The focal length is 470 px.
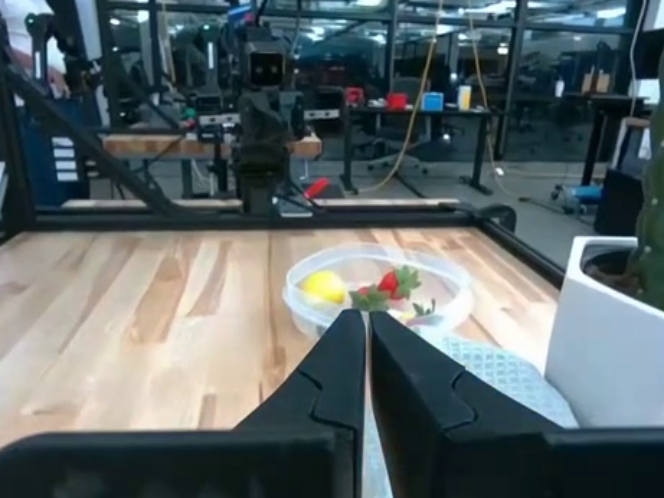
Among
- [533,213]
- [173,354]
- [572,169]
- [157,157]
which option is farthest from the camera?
[572,169]

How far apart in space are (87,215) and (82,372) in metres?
0.418

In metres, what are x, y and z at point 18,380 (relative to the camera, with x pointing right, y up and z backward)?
(-0.250, -0.105, -0.372)

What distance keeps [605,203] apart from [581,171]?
58.30 inches

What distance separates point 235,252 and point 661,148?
1.681ft

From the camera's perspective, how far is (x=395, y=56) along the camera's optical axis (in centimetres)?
443.1

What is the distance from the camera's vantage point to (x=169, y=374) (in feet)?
1.268

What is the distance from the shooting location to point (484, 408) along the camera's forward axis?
6.4 centimetres

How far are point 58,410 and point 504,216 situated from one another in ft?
2.237

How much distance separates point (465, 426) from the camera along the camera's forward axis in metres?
0.060

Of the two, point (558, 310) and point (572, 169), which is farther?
point (572, 169)

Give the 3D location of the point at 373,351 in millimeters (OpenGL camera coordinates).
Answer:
(8, -20, -93)

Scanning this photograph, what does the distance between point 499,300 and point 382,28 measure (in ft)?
14.397

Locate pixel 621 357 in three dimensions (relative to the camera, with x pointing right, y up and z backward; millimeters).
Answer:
(149, -56, -240)

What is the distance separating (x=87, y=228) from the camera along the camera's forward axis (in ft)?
2.329

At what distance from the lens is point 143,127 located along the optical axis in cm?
180.4

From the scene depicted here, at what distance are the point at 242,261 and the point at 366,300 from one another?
0.692 ft

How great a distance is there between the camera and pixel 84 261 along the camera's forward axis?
0.601 m

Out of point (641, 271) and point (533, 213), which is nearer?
point (641, 271)

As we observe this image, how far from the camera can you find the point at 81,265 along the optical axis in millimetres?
591

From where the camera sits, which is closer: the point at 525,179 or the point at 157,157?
the point at 157,157

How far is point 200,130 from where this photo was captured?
0.561 m

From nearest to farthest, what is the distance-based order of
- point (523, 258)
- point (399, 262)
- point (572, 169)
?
point (399, 262)
point (523, 258)
point (572, 169)
